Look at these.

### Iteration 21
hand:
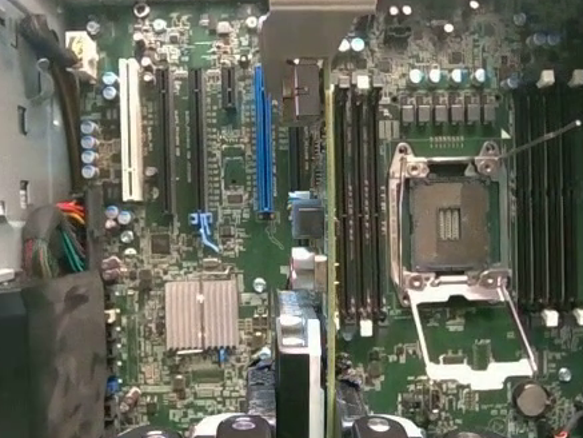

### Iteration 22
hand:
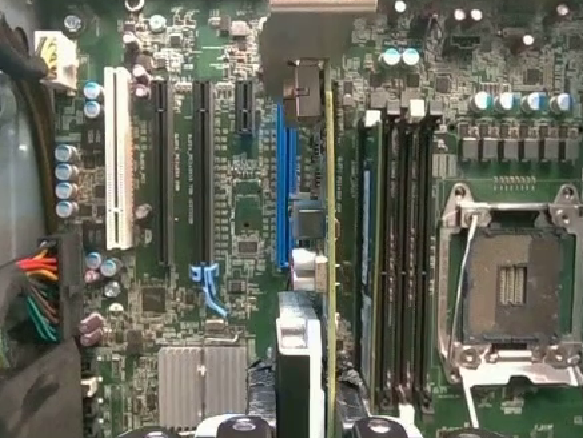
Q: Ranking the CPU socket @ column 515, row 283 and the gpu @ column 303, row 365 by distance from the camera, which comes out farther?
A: The CPU socket is farther.
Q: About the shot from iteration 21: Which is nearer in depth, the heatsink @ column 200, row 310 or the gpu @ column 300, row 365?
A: Closer: the gpu
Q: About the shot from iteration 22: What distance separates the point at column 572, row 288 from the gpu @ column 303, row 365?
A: About 0.209 metres apart.
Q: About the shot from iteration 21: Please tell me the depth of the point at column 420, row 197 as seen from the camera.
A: The depth is 0.334 metres.
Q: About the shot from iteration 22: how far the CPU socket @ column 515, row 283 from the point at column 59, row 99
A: ~0.248 metres
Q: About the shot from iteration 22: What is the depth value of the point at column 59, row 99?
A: It's 0.256 metres away.
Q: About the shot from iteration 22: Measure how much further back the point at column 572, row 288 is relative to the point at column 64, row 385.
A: Depth difference is 0.050 metres.
